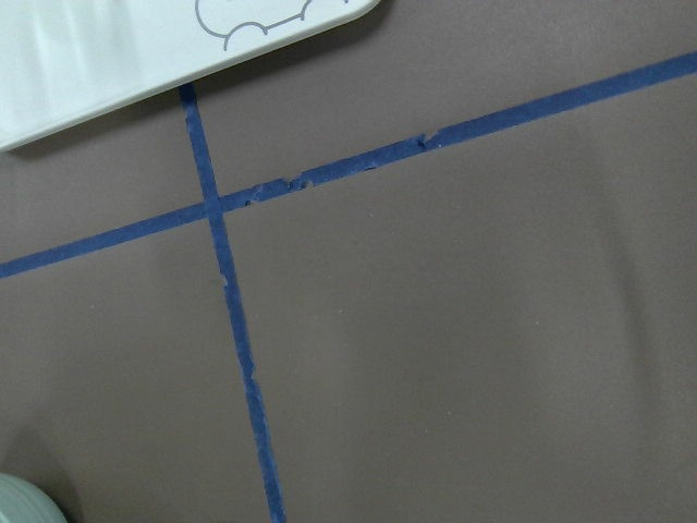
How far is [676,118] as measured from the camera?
0.242 m

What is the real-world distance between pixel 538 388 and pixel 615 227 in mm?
90

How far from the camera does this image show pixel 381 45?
0.915ft

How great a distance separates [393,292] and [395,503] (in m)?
0.116

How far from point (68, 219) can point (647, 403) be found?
0.356 meters

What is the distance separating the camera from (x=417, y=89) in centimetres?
27.4

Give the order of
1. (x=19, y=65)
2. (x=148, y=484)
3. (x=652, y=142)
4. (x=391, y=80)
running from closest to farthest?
(x=652, y=142)
(x=391, y=80)
(x=148, y=484)
(x=19, y=65)

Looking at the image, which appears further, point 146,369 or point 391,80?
point 146,369

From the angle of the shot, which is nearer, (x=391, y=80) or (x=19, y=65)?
(x=391, y=80)

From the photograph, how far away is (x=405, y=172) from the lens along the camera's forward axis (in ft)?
0.904

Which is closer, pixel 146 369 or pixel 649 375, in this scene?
pixel 649 375

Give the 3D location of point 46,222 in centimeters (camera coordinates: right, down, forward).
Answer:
(-20.3, -2.5, 33.7)

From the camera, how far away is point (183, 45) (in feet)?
1.010

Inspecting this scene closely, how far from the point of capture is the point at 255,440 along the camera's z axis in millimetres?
298

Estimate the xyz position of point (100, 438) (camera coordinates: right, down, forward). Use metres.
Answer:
(-0.161, 0.116, 0.325)

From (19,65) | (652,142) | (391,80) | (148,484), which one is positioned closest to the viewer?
(652,142)

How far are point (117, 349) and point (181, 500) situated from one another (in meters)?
0.103

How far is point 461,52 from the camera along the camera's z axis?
268mm

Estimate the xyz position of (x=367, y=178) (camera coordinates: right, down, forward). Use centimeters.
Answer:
(1.0, -4.6, 28.1)

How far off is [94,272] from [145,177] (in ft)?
0.236

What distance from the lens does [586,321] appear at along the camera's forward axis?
25.2 cm

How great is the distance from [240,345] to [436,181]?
149 millimetres

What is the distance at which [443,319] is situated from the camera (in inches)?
10.64
